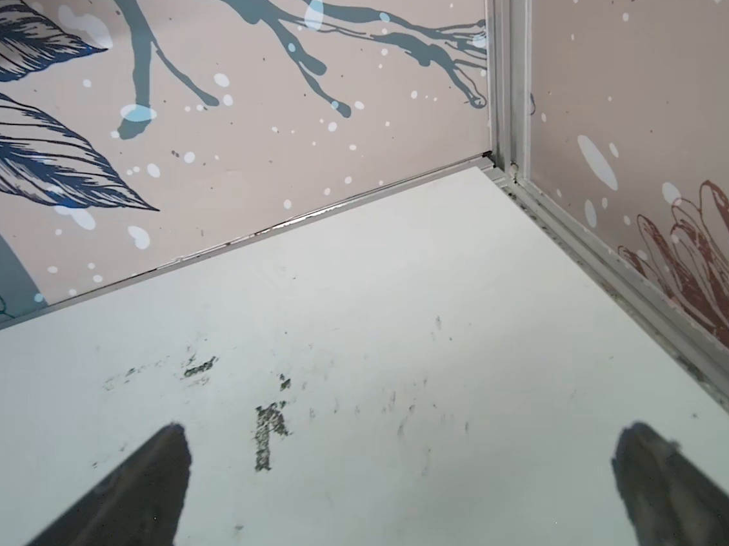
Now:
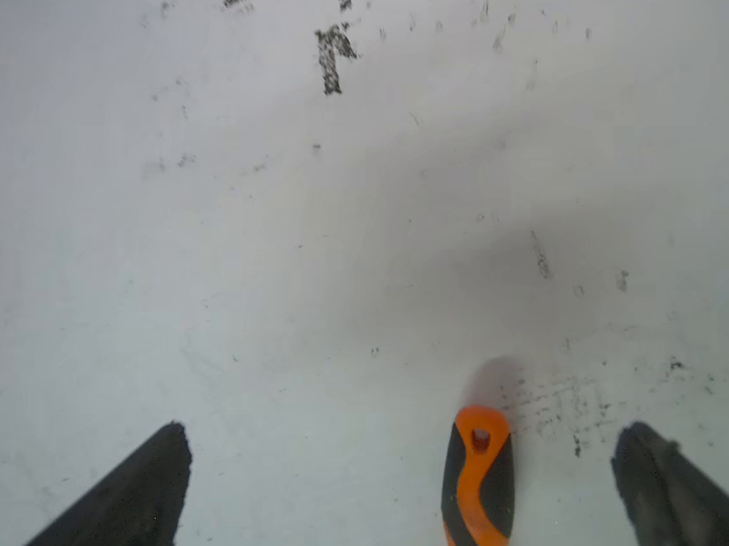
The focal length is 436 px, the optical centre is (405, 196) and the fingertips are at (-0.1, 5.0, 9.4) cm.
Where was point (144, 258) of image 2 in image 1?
out of view
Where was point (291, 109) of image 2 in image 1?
[223, 485]
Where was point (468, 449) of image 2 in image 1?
out of view
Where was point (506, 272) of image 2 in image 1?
out of view
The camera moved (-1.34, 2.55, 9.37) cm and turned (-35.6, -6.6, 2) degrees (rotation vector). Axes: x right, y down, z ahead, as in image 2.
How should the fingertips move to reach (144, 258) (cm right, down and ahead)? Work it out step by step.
Match in image 1: out of view, so can't triangulate
Estimated depth ≈ 24.4 cm
Right of the camera ≈ -14.7 cm
Down from the camera ≈ 3.3 cm
From the fingertips = (right, down, depth) − fingertips = (-14.7, 3.3, 24.4) − (-0.1, 5.0, 9.4) = (-14.6, -1.7, 15.0) cm
Would the fingertips close on that exact spot? no
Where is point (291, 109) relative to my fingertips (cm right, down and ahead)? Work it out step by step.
Match in image 1: (223, 485)
Lens distortion: small, but non-square pixels can throw off triangulation
Estimated depth ≈ 25.3 cm
Right of the camera ≈ -6.6 cm
Down from the camera ≈ -4.8 cm
From the fingertips = (right, down, depth) − fingertips = (-6.6, -4.8, 25.3) − (-0.1, 5.0, 9.4) = (-6.5, -9.8, 15.9) cm
Would the fingertips close on that exact spot? no
